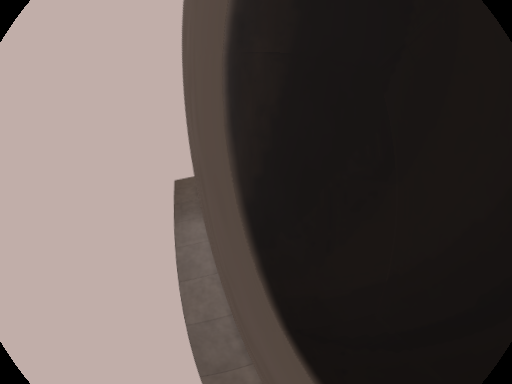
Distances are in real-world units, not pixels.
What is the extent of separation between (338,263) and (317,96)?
0.585 ft

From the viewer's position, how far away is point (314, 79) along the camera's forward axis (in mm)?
148

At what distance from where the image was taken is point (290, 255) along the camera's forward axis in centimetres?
28.8

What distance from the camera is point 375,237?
4.85 inches

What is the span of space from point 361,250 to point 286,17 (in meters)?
0.278

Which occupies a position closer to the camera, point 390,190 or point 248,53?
point 390,190

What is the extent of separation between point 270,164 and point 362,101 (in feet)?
0.639

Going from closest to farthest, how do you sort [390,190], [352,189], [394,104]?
[394,104], [390,190], [352,189]

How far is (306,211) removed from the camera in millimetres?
220

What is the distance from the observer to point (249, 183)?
0.424 meters

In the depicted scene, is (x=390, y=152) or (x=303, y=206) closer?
(x=390, y=152)

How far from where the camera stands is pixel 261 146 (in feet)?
1.022

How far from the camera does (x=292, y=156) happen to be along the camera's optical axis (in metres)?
0.225

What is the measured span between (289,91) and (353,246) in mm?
189

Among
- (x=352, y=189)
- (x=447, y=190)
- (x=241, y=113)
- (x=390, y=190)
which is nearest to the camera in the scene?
(x=447, y=190)

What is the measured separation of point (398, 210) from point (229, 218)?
12.9 centimetres

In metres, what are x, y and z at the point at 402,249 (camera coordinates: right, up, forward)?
(0.110, -0.043, 0.097)

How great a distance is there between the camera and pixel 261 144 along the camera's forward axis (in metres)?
0.309

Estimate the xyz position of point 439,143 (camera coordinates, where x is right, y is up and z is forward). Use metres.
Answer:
(0.107, 0.028, 0.061)

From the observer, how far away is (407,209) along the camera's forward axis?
0.092 meters

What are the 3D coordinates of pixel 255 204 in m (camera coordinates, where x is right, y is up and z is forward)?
(-0.001, -0.029, 0.413)

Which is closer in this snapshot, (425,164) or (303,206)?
(425,164)

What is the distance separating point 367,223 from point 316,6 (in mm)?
216
